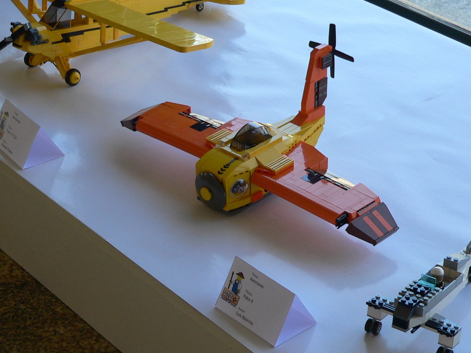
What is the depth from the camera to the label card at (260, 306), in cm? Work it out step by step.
Edge pixels: (231, 267), (315, 324)
Physical span across the line of sight ≈ 10.4 cm
Span in pixels = sqrt((315 - 231)^2 + (324 - 267)^2) = 102 px
Focal length ≈ 1240 px
Depth = focal length * physical span / span in pixels = 1240 * 10.4 / 102 = 126.4 cm
